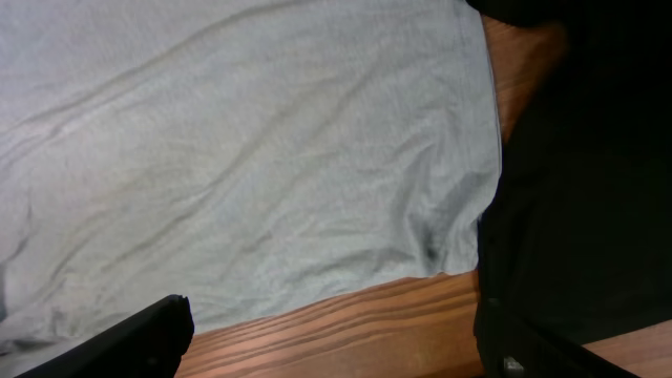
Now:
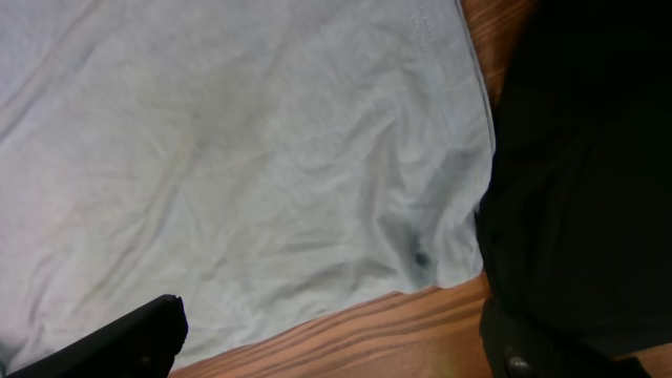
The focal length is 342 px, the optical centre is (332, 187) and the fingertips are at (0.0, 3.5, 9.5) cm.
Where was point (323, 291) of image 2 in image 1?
[349, 271]
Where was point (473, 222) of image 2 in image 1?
[475, 227]
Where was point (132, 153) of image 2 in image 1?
[217, 134]
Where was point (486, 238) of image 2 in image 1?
[484, 240]
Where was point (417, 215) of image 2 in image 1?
[435, 217]
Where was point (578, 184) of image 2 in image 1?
[552, 207]
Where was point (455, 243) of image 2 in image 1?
[462, 241]
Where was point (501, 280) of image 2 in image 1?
[490, 276]
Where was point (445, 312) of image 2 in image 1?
[439, 302]
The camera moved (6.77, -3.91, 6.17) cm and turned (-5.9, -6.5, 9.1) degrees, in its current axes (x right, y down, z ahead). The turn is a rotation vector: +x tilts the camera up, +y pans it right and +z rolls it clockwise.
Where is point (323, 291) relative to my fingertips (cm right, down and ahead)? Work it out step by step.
In image 1: (349, 271)
Lens distortion: small
Without the rotation = (349, 271) rotated by (5.9, 6.5, -9.1) degrees = (398, 229)
Parallax in x = 398 - 323 = 75 px
Pixels from centre = 398 - 332 = 66 px
Depth = (focal length * move right - pixels from centre * move ahead) / parallax = (342 * 6.77 - 66 * 6.17) / 75 = (2315.34 - 407.22) / 75 = 1908.12 / 75 = 25.4 cm
Right of the camera = (x - centre x) * depth / focal length = (323 - 332) * 25.4 / 342 = -0.7 cm
Down from the camera = (y - centre y) * depth / focal length = (291 - 187) * 25.4 / 342 = 7.7 cm
From the fingertips = (right, down, depth) - fingertips = (-0.7, 7.7, 25.4) - (0.0, 3.5, 9.5) = (-0.7, 4.2, 15.9) cm
Between the fingers? no
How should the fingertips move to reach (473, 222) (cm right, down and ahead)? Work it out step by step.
In image 1: (475, 227)
Lens distortion: small
Without the rotation = (475, 227) rotated by (5.9, 6.5, -9.1) degrees = (524, 165)
Parallax in y = 165 - 222 = -57 px
Pixels from centre = 165 - 187 = -22 px
Depth = (focal length * move down - pixels from centre * move ahead) / parallax = (342 * (-3.91) - (-22) * 6.17) / (-57) = (-1337.22 - (-135.74)) / (-57) = -1201.48 / (-57) = 21.1 cm
Right of the camera = (x - centre x) * depth / focal length = (473 - 332) * 21.1 / 342 = 8.7 cm
Down from the camera = (y - centre y) * depth / focal length = (222 - 187) * 21.1 / 342 = 2.2 cm
From the fingertips = (right, down, depth) - fingertips = (8.7, 2.2, 21.1) - (0.0, 3.5, 9.5) = (8.7, -1.3, 11.6) cm
Between the fingers? no
